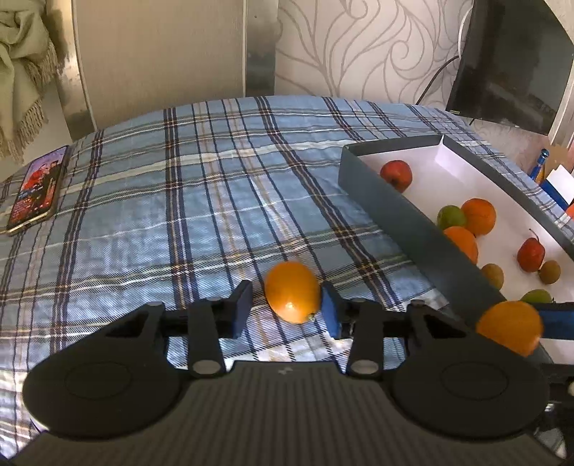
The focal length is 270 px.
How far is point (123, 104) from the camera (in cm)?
36.9
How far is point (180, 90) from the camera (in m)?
0.393
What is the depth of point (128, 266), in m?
0.174
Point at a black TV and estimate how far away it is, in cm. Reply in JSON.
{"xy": [493, 78], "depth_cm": 49.7}
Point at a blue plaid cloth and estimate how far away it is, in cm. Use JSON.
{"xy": [178, 204], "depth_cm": 22.4}
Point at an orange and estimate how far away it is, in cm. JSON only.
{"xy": [291, 287], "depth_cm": 14.6}
